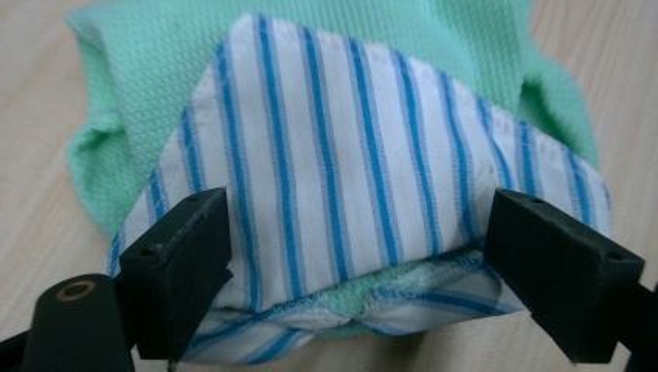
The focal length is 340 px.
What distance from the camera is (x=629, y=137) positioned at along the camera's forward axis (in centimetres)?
13.8

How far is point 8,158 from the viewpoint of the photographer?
0.120 m

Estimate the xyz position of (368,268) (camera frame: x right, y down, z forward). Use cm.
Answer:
(1.1, 2.2, 9.0)

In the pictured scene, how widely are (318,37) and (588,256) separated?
0.270ft

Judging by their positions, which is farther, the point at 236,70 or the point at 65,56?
the point at 65,56

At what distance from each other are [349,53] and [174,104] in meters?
0.054

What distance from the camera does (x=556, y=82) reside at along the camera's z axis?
0.135 metres

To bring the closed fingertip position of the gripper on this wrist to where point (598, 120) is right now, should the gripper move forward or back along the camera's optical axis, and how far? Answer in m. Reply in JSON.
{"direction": "forward", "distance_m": 0.026}

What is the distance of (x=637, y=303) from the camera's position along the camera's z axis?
60mm

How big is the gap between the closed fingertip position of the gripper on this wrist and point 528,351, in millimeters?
76

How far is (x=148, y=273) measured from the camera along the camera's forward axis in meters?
0.060

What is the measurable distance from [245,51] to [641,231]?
0.513 ft

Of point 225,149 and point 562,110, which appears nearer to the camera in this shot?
point 225,149

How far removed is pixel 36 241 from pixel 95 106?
51 mm

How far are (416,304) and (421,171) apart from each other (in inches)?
1.44

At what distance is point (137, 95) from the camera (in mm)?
111

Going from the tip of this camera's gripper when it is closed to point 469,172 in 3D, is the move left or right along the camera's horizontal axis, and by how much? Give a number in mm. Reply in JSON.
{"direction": "right", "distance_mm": 29}

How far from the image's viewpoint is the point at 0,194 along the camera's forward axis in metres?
0.117

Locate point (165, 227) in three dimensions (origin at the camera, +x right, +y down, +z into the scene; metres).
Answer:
(-0.034, 0.008, 0.070)

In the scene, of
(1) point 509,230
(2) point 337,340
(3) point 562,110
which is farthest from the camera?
(3) point 562,110

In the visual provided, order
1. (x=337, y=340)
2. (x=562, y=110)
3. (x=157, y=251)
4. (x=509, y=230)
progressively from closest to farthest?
(x=157, y=251), (x=509, y=230), (x=337, y=340), (x=562, y=110)

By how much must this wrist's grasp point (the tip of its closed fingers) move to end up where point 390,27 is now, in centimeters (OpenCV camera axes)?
(1.3, -6.7, 1.1)

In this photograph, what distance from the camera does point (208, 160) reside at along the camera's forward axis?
93 mm

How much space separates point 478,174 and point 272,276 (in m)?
0.063

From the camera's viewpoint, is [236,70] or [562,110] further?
[562,110]

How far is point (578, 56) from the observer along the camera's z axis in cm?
14.8

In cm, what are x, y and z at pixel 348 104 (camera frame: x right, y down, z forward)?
(0.5, -2.3, 9.4)
